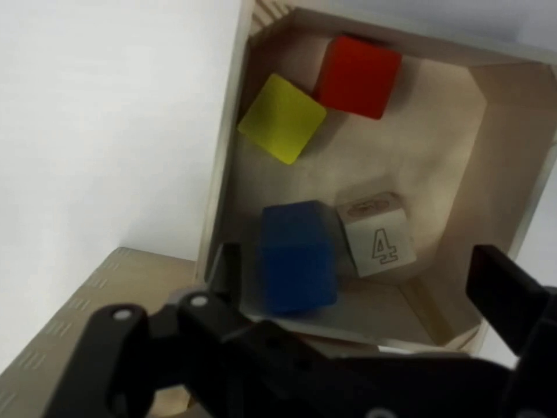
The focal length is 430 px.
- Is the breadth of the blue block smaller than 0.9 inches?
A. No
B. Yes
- A. No
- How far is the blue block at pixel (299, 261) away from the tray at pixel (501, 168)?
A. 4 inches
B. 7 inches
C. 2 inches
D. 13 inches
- A. 4 inches
